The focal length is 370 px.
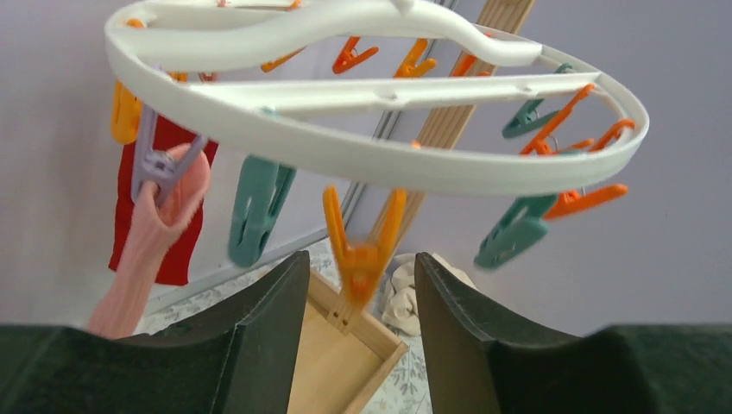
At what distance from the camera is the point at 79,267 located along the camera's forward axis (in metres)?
0.433

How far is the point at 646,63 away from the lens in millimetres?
613

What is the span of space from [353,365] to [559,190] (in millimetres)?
532

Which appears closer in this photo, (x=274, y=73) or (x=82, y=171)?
(x=82, y=171)

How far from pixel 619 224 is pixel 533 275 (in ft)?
0.611

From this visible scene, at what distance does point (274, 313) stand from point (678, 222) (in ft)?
2.569

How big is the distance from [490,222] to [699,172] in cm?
35.4

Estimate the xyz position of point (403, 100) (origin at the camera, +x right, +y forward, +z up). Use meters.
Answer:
(0.018, 0.189, 0.056)

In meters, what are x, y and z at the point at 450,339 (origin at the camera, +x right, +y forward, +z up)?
(0.019, 0.086, -0.030)

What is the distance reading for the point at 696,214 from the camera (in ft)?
2.037

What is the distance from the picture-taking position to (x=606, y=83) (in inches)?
10.40

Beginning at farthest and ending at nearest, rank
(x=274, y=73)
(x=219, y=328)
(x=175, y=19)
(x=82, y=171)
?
(x=274, y=73) → (x=82, y=171) → (x=175, y=19) → (x=219, y=328)

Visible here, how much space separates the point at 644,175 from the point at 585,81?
50.7 cm

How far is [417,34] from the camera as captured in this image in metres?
0.273

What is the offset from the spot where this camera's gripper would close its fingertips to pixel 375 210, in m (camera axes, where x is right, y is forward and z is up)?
(0.022, 0.782, 0.021)

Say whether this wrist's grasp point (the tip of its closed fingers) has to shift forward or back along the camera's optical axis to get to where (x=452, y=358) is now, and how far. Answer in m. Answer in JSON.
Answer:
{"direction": "back", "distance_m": 0.066}

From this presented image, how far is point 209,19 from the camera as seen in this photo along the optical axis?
257 millimetres

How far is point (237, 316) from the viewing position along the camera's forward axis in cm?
8.2

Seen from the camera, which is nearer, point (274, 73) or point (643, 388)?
point (643, 388)

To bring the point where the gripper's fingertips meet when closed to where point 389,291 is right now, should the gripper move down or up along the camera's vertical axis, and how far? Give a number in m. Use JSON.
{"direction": "down", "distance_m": 0.144}

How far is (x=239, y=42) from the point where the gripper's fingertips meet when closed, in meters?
0.148

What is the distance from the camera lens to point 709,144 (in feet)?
1.943

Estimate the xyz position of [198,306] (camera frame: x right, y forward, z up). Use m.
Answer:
(-0.265, 0.578, -0.150)

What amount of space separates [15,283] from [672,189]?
0.931 meters

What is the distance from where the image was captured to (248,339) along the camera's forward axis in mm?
71

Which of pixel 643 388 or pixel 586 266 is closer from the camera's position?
pixel 643 388

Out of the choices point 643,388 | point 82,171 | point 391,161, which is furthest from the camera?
point 82,171
